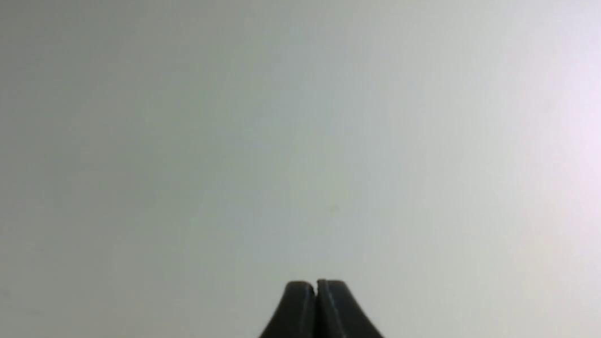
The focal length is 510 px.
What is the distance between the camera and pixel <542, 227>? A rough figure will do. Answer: 383 millimeters
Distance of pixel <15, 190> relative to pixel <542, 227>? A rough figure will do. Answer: 371 millimeters
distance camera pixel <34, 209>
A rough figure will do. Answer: 340 millimeters
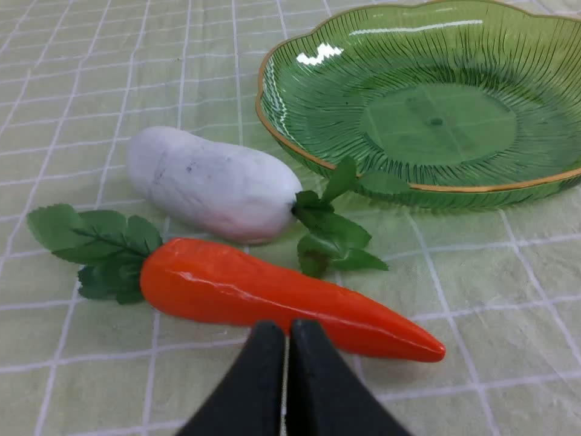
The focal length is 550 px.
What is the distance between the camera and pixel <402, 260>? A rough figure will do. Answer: 294 millimeters
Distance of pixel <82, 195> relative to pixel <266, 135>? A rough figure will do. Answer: 133 millimeters
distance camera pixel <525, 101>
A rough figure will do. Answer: 400 millimeters
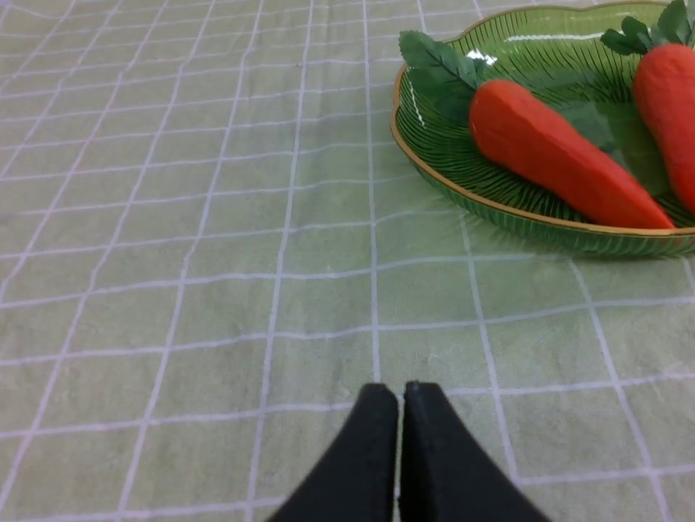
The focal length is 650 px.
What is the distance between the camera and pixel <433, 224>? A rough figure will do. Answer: 343 millimeters
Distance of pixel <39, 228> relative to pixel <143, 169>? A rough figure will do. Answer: 71 millimeters
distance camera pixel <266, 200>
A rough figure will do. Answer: 379 millimeters
